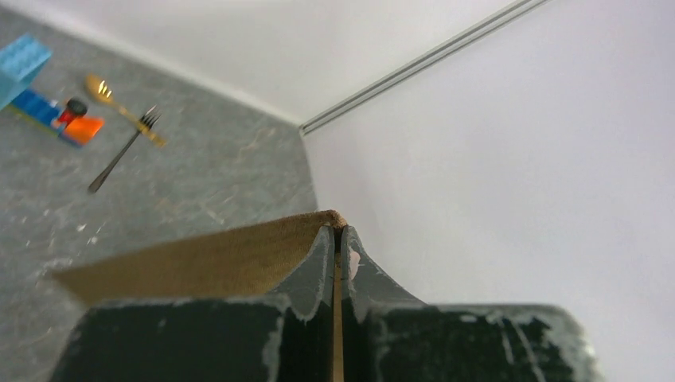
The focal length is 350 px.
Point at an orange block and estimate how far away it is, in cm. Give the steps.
Pixel: (80, 130)
Edges: (71, 139), (93, 118)
Span in pixels = sqrt((93 - 71)^2 + (139 - 118)^2) = 30 px
Physical span ≈ 4.5 cm
Depth = focal length * physical span / span in pixels = 350 * 4.5 / 30 = 52.5 cm
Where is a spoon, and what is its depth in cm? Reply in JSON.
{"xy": [99, 91], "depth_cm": 58.1}
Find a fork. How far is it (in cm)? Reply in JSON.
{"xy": [150, 115], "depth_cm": 66.2}
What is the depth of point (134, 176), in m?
0.595
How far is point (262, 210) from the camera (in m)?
0.826
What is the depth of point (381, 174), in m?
0.970
